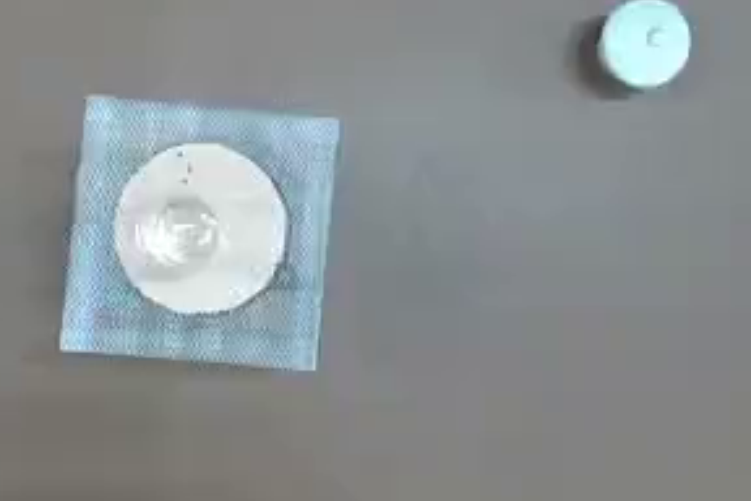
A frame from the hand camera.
A grasp on the white cap located at (642, 37) requires a jaw opening of about 5 cm.
